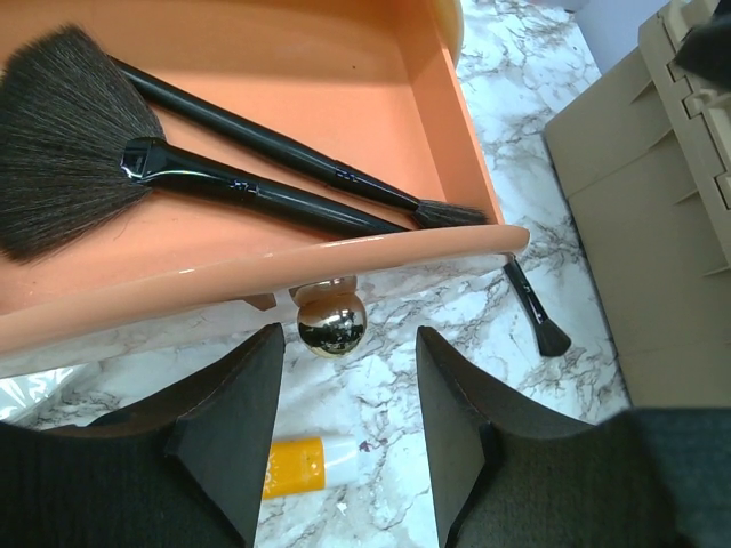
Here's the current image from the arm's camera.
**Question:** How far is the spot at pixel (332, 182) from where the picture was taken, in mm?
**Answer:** 186 millimeters

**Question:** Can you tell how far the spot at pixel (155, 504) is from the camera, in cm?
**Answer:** 6.1 centimeters

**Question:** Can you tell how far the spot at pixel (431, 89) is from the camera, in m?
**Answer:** 0.221 meters

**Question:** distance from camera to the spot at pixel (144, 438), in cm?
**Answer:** 5.8 centimeters

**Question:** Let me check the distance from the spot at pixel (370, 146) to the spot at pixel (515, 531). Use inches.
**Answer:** 7.0 inches

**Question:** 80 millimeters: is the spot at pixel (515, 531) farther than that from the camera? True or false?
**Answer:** False

